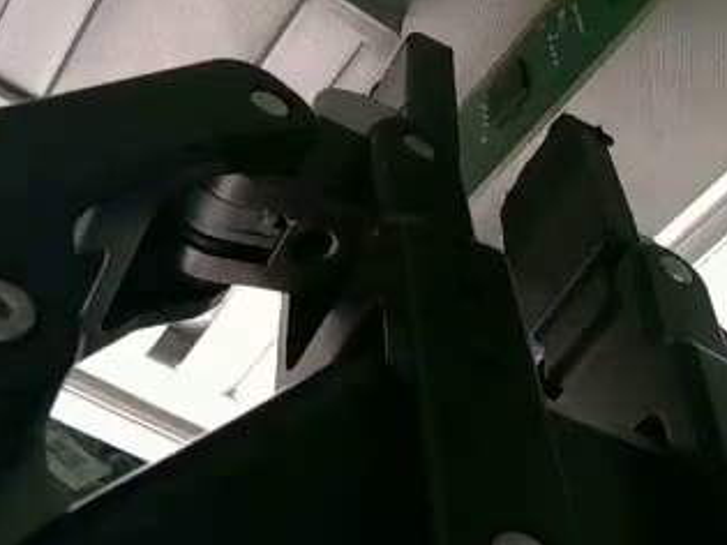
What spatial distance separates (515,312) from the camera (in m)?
0.094

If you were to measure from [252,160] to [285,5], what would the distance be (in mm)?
68

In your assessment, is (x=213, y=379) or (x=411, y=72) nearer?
(x=411, y=72)

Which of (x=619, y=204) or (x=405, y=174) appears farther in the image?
(x=619, y=204)

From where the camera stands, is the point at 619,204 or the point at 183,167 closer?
the point at 183,167

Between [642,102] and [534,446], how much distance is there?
111 mm

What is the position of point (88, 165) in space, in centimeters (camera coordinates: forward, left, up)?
(9.1, 2.7, 1.1)

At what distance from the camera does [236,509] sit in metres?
0.071

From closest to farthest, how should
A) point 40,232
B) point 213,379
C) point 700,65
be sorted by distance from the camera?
point 40,232
point 700,65
point 213,379

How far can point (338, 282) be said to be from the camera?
0.113 meters

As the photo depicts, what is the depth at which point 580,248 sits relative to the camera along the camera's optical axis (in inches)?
5.07

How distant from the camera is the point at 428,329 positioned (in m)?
0.086

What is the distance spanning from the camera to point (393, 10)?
0.161 meters

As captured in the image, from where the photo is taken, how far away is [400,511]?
7.7 centimetres

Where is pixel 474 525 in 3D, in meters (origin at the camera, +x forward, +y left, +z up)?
(0.069, -0.008, -0.018)

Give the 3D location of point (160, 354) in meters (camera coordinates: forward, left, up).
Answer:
(0.241, 0.051, -0.020)

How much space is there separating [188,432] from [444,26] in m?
0.144

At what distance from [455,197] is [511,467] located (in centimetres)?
4.5

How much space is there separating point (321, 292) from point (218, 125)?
0.024 m

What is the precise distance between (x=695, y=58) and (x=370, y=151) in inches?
3.22

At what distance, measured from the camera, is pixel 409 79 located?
13.4 cm

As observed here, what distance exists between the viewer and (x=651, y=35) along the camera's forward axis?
16.2 cm

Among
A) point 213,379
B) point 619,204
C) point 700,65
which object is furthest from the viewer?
point 213,379
